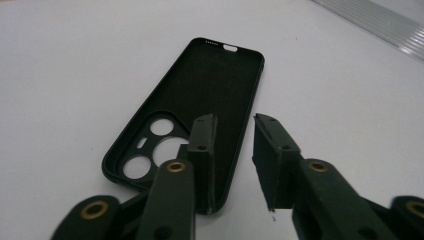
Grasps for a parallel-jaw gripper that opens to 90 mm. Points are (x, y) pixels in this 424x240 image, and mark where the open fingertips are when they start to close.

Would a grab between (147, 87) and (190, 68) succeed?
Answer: No

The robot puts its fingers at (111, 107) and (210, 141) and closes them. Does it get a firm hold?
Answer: Yes

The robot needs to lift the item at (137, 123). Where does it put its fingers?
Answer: [[146, 86], [174, 94]]

